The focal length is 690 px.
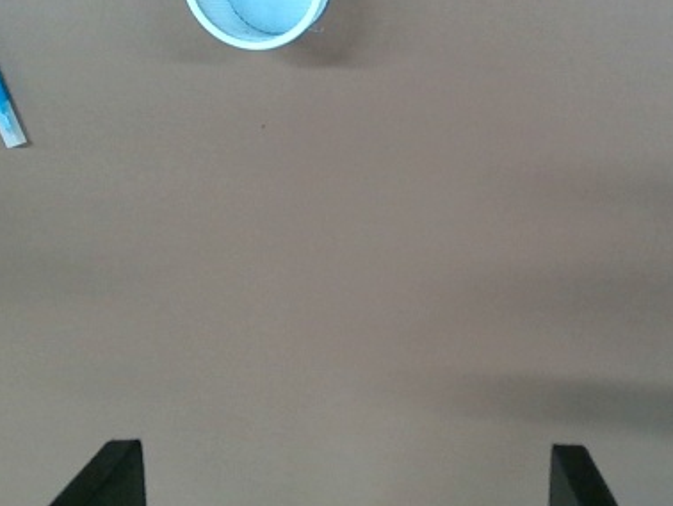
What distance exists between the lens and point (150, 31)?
0.537 m

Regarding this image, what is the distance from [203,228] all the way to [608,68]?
1.162ft

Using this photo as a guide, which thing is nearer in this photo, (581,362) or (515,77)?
(515,77)

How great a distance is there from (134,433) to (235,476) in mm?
102

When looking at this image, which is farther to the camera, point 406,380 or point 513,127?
point 406,380

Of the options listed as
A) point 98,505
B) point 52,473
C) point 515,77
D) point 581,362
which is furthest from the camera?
point 52,473

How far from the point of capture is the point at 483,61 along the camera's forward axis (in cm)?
52.5

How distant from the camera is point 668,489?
64.8cm

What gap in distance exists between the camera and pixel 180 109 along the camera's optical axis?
55.6cm

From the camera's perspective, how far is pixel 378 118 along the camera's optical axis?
54.7cm

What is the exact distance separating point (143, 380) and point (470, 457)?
1.010 feet

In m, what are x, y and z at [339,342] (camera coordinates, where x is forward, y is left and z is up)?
(0.617, -0.004, -0.078)

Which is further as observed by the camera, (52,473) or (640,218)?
(52,473)

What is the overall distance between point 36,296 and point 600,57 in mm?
513

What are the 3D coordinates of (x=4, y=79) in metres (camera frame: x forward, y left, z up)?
(0.559, 0.261, 0.138)

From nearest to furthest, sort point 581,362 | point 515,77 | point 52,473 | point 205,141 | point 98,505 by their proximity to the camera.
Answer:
1. point 98,505
2. point 515,77
3. point 205,141
4. point 581,362
5. point 52,473

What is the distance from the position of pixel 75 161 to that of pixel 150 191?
0.209 ft

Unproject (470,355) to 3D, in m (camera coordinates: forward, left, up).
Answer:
(0.613, -0.120, -0.091)

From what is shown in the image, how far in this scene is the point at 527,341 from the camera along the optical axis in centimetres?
60.4

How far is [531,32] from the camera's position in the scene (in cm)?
51.5

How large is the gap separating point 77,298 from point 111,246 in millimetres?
58

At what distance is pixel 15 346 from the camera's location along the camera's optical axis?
2.097ft

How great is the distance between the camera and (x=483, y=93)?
0.534 m
